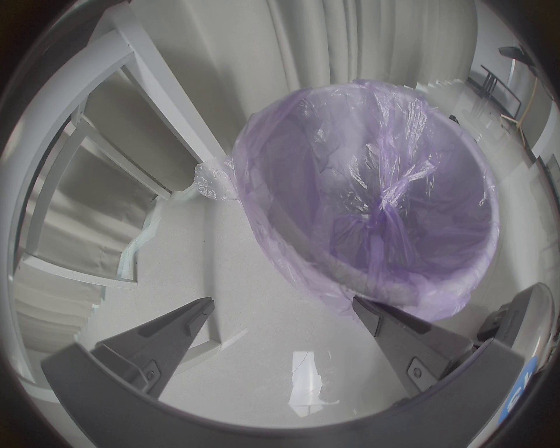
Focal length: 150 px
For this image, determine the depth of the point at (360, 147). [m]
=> 0.166m.
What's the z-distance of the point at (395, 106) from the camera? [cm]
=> 12.0cm.
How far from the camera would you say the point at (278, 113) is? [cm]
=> 11.8cm.
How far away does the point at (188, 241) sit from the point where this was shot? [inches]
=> 15.2in.
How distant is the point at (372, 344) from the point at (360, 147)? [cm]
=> 34.7cm.
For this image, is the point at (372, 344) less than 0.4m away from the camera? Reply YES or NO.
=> YES.
